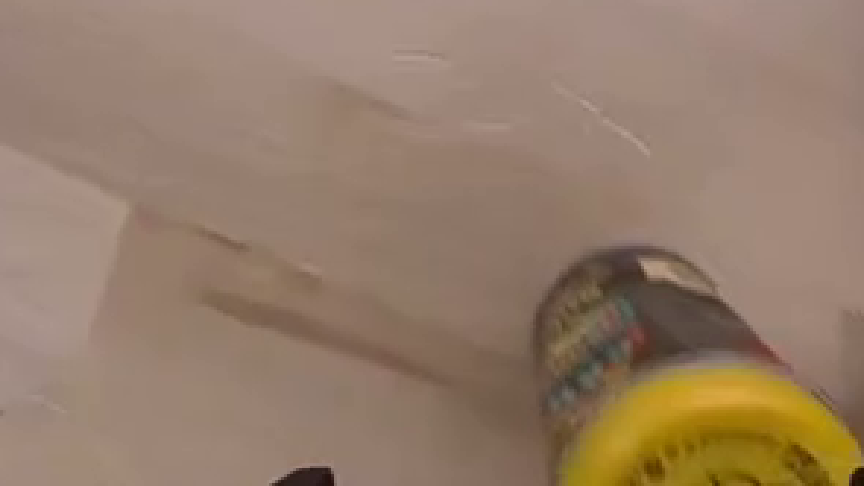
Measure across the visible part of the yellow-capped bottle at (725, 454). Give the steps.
True span: about 5.0 cm
Opposite edges: (551, 471), (857, 442)
Span in the image = sqrt((857 - 551)^2 + (471 - 442)^2) = 307 px
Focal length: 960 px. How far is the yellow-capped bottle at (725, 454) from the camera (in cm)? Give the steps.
Distance = focal length * true span / span in the image = 960 * 5.0 / 307 = 15.6 cm
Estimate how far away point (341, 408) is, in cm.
26.7
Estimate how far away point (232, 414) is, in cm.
26.8
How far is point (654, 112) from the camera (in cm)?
24.0
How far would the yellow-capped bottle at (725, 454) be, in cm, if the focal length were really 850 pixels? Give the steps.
Distance = focal length * true span / span in the image = 850 * 5.0 / 307 = 13.8 cm
